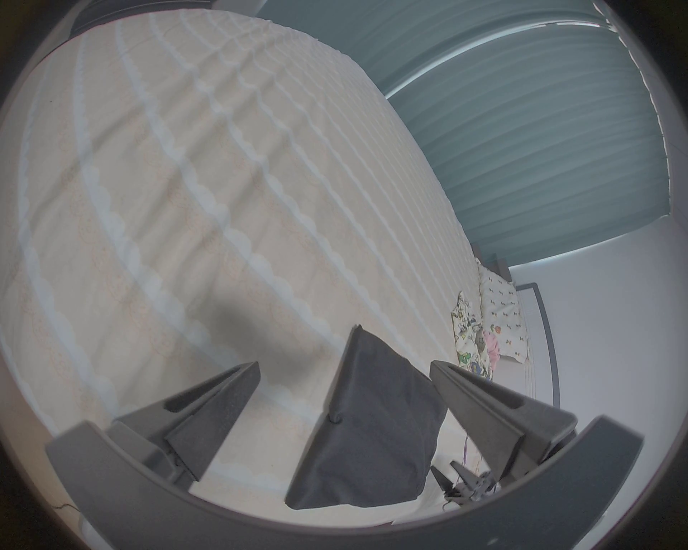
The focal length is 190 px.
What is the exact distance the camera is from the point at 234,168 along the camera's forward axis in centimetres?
15.1

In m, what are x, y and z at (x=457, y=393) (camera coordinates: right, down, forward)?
(0.048, 0.050, 0.062)

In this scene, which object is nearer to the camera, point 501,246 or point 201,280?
point 201,280

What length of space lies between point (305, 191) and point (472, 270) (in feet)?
3.869

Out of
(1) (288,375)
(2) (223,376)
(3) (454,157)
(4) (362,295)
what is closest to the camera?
(2) (223,376)

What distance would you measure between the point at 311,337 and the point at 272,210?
0.433 feet

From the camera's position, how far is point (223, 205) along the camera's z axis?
139 mm

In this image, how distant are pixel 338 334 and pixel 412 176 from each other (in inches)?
23.74

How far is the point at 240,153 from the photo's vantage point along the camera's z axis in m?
0.157

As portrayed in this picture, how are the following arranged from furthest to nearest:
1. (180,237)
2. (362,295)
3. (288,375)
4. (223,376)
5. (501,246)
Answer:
(501,246), (362,295), (288,375), (180,237), (223,376)

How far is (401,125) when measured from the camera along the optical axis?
763 mm

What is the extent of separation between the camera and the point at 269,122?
0.192 m

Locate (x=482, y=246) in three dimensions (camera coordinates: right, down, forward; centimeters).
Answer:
(130.1, -27.0, 147.5)

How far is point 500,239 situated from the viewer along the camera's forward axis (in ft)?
4.391

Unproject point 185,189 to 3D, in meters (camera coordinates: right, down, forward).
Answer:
(-0.130, -0.071, 0.116)

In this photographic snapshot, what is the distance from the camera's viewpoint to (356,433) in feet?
0.519

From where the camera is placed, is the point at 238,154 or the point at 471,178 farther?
the point at 471,178

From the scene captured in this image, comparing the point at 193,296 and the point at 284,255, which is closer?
the point at 193,296

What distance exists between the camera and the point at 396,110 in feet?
3.408

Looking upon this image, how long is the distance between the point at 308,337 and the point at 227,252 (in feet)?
0.347

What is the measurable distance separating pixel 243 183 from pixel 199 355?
0.506 feet

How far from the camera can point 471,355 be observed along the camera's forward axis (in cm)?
47.5
